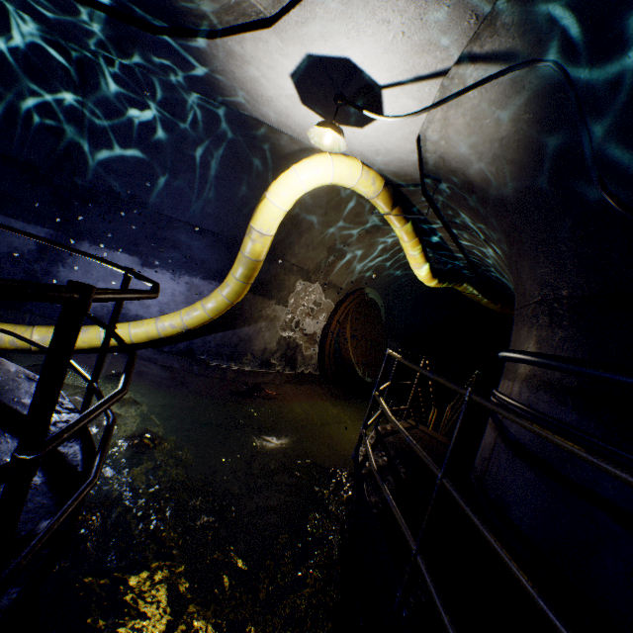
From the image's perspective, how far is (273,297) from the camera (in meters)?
6.92

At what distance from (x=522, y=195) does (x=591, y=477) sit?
2.59 m

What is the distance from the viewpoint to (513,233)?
376 centimetres

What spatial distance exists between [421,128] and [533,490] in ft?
12.8

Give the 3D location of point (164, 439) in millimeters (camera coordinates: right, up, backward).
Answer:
(-1945, -1578, -4055)

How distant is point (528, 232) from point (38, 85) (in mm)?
7139

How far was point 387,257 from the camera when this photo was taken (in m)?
8.51

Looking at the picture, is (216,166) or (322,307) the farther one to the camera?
(322,307)

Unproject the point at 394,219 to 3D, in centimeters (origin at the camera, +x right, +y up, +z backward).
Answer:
(138, 173, -561)

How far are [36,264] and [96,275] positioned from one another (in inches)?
38.1

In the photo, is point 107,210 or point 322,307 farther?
point 322,307

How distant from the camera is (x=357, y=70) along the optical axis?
3.09 m

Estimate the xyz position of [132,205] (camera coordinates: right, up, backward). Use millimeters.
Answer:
(-3440, 2075, -5902)

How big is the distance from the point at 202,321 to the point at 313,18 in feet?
14.8

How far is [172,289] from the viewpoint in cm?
618

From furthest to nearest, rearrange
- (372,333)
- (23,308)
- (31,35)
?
(372,333) > (23,308) > (31,35)

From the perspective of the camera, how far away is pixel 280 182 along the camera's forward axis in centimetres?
449

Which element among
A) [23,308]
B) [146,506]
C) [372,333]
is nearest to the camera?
[146,506]

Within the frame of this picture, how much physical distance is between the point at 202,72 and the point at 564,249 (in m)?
4.50

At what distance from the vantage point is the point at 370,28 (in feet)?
8.56

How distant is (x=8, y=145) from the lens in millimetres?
5207

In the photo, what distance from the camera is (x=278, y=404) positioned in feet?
22.7

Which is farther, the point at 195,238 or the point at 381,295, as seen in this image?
the point at 381,295
